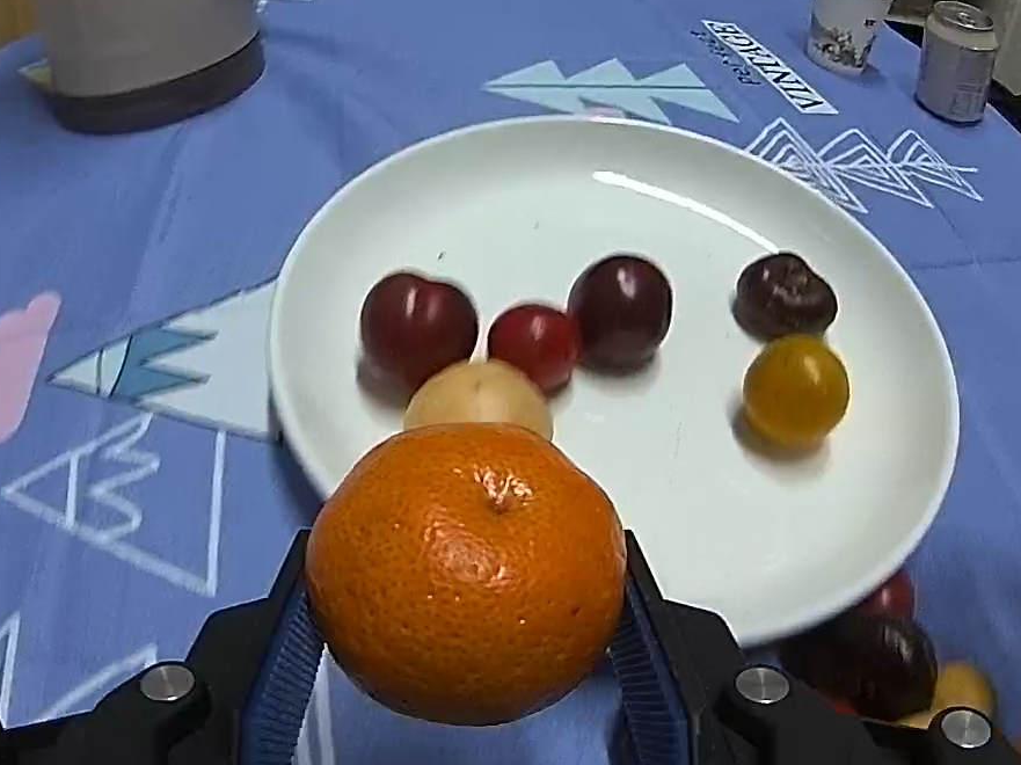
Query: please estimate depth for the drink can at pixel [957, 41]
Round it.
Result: About 41 cm.
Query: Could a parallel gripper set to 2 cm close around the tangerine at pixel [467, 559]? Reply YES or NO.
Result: NO
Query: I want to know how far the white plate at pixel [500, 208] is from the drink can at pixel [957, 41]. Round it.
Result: approx 42 cm
